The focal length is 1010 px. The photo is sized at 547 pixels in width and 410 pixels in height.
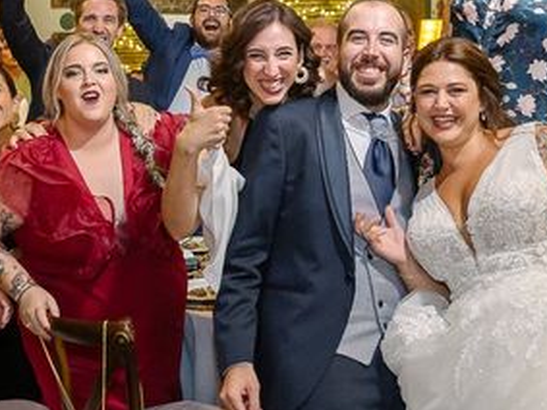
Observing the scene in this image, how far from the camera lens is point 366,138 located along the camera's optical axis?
2.42m

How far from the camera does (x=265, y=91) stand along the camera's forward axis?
2577 mm

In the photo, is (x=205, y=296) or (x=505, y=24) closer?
(x=505, y=24)

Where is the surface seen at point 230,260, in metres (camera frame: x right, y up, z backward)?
(-0.10, -0.13, -2.38)

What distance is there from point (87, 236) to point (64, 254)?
9 centimetres

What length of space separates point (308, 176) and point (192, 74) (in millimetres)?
2609

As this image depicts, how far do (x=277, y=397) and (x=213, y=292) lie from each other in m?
0.88

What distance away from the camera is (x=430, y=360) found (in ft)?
7.18

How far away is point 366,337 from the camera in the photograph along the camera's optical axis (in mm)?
2376

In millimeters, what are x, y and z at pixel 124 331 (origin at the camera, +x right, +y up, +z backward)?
(-330, -281, -2362)

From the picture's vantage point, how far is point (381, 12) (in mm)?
2348

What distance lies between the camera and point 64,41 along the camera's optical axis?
108 inches

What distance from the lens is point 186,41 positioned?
488cm

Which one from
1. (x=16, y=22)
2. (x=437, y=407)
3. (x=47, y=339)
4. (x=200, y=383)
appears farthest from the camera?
(x=16, y=22)

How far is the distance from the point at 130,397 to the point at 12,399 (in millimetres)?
1025

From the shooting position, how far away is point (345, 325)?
2360 millimetres

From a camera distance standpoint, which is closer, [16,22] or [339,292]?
[339,292]

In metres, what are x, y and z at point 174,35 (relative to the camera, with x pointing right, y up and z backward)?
(-0.47, 0.81, -4.87)

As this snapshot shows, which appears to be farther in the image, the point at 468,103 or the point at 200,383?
the point at 200,383

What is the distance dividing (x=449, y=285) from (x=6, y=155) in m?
1.25

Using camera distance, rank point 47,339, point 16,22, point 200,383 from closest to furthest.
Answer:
point 47,339 < point 200,383 < point 16,22

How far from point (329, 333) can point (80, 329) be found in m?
0.58

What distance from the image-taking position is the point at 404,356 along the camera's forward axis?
88.1 inches
